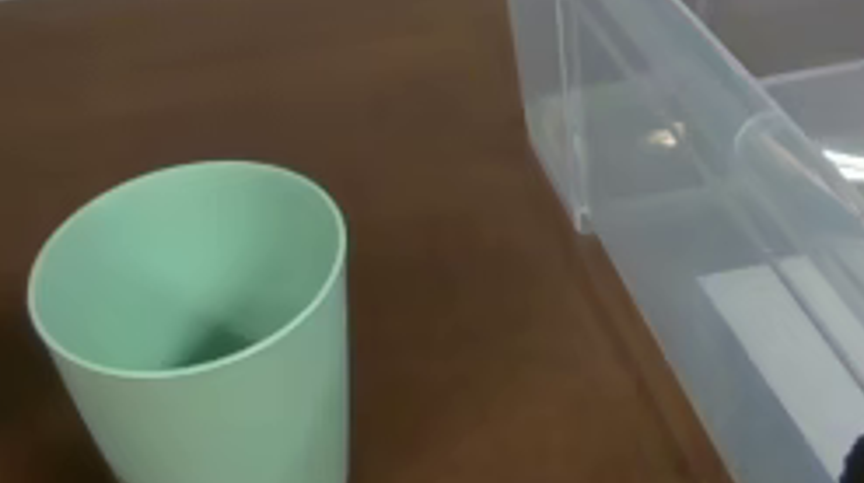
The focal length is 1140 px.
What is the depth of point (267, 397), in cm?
25.0
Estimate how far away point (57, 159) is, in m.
0.485
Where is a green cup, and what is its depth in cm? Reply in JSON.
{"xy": [187, 281], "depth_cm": 31.6}
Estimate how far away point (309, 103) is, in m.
0.493
